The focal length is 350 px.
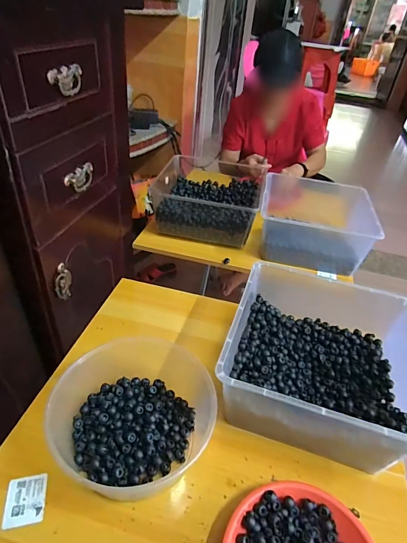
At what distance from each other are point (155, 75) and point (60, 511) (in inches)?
57.91

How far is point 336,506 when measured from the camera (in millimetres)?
471

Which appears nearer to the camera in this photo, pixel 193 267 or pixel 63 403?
pixel 63 403

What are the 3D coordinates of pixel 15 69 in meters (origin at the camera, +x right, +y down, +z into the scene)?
(-0.254, -0.274, 0.475)

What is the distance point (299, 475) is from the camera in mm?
518

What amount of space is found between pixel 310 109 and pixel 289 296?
724 mm

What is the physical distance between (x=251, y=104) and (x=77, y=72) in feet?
2.753

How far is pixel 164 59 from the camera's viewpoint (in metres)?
1.377

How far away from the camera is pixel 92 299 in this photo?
870 mm

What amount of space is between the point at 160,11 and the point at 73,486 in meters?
1.390

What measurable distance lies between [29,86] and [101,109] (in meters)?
0.199

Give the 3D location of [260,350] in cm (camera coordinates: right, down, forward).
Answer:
(10.2, 14.3, 63.0)

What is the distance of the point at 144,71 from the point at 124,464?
4.677 feet

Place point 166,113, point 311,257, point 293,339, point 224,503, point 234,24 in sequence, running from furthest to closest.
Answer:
1. point 234,24
2. point 166,113
3. point 311,257
4. point 293,339
5. point 224,503

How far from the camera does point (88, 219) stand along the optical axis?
74.5 cm

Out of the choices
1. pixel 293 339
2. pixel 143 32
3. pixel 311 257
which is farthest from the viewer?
pixel 143 32

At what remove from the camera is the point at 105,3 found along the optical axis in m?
0.601

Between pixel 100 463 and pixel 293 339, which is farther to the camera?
pixel 293 339

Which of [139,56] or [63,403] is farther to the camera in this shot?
[139,56]

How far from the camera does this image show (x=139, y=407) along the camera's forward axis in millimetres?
551

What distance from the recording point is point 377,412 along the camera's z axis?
1.741 feet

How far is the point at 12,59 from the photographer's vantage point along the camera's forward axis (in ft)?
1.529

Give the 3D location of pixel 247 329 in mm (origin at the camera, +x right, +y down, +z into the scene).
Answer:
(83, 110, 657)
